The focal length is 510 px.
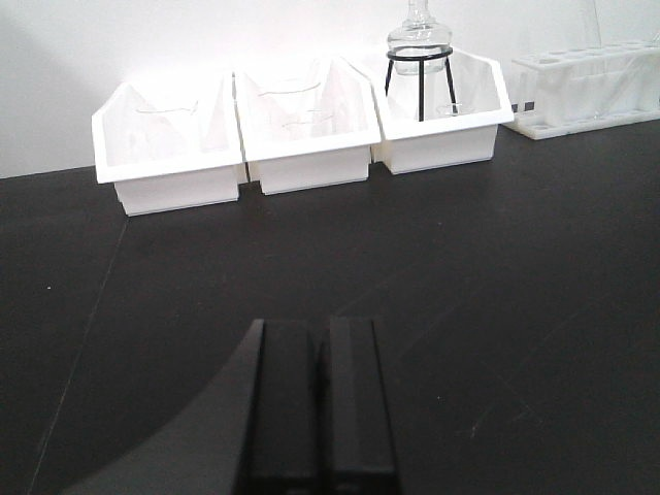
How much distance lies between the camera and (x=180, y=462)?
67mm

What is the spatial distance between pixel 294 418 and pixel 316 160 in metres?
0.52

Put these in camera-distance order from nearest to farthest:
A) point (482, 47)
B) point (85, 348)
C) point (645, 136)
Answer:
1. point (85, 348)
2. point (645, 136)
3. point (482, 47)

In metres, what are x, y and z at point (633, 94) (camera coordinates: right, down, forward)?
(0.439, -0.181, 0.706)

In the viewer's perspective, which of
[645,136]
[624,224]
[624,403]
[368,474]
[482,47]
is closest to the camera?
[368,474]

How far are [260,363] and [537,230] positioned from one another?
43.6 cm

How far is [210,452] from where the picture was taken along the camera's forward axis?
0.07 meters

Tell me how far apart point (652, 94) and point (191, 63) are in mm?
648

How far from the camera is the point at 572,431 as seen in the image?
0.28 meters

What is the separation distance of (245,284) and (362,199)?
188 mm

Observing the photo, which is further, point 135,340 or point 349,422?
point 135,340

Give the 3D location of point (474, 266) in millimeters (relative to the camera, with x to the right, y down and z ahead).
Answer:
(134, 36, 429)

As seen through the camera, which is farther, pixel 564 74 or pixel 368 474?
pixel 564 74

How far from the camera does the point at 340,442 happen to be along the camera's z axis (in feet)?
0.25

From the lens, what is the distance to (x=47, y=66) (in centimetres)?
68.7

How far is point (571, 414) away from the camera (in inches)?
11.37

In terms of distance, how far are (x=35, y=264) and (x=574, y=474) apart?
1.592ft

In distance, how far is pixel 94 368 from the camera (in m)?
0.36

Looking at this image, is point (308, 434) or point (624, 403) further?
point (624, 403)

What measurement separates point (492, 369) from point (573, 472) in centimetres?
7.7

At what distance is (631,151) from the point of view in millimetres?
613

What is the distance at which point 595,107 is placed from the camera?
701 mm

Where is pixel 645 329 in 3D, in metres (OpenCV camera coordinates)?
(0.221, 0.071, 0.343)
